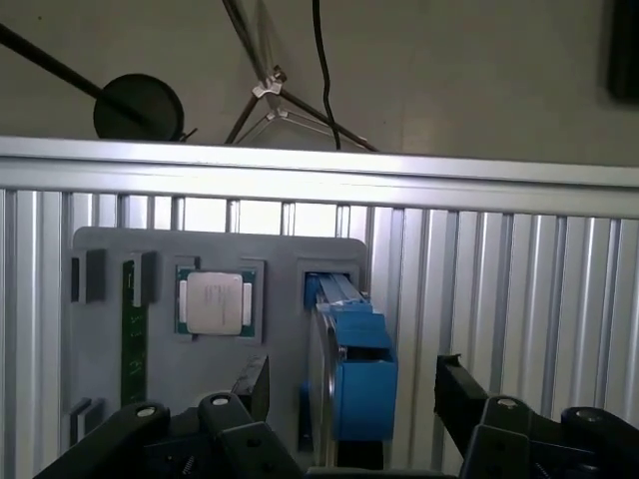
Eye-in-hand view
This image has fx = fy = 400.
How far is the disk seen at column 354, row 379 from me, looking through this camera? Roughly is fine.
13 centimetres
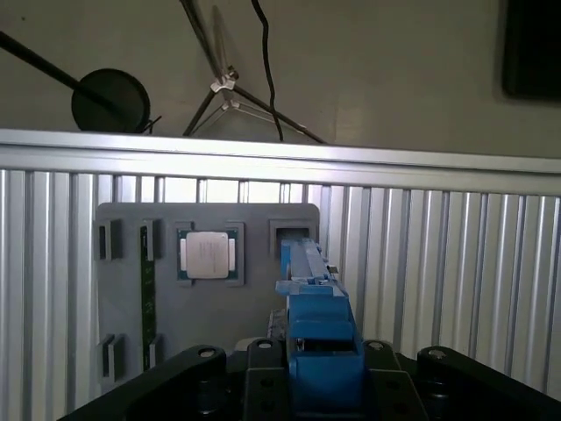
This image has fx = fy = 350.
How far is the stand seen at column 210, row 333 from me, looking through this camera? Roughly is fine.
32 centimetres
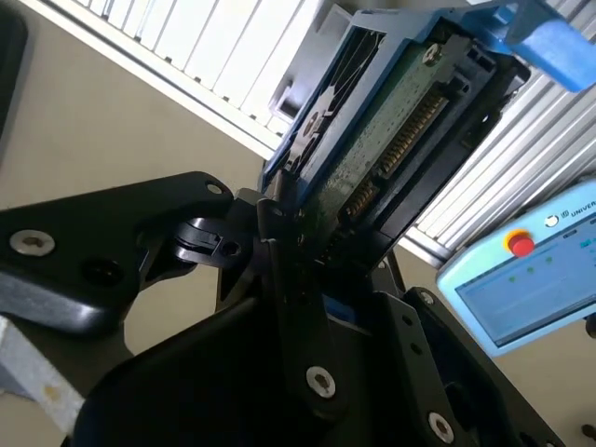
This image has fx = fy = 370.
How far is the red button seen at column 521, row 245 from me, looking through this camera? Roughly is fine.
48 centimetres
